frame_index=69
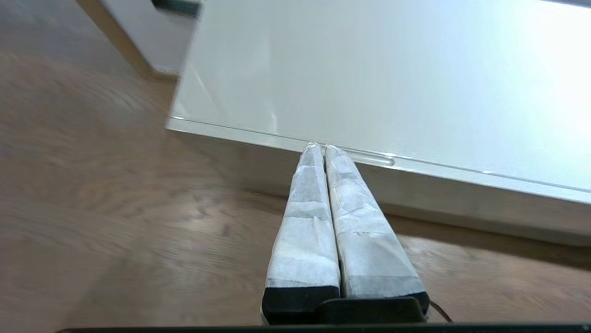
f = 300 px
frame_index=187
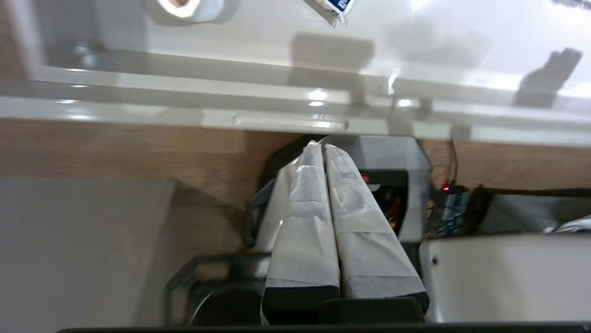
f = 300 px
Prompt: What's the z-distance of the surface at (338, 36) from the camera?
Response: Approximately 49.7 centimetres.

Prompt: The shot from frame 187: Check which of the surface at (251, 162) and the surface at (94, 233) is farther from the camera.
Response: The farther one is the surface at (251, 162).

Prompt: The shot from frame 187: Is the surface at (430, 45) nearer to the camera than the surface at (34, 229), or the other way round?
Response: I'd say the surface at (430, 45).

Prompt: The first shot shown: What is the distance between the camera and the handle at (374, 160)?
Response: Maybe 46.7 centimetres.

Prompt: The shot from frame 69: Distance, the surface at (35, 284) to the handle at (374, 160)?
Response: It's about 115.6 centimetres.

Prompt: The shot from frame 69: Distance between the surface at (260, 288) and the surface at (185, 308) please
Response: Close to 24.7 centimetres.

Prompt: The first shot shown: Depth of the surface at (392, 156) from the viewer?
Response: Estimated at 46.9 centimetres.

